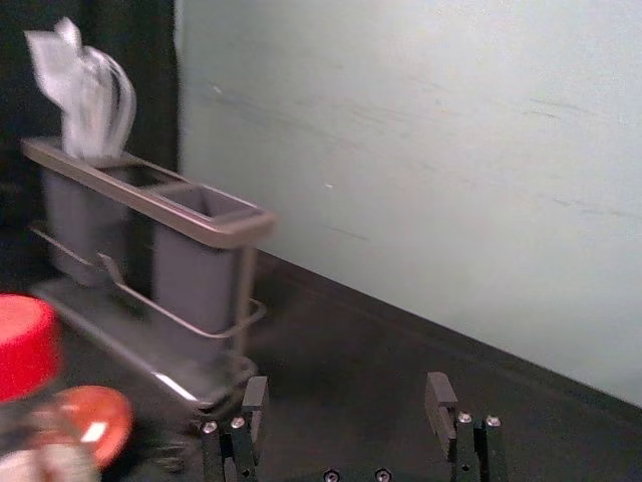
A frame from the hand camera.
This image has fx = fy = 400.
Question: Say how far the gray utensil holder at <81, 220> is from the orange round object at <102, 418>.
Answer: I get 16.4 centimeters.

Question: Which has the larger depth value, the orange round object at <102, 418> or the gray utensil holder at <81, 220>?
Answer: The gray utensil holder.

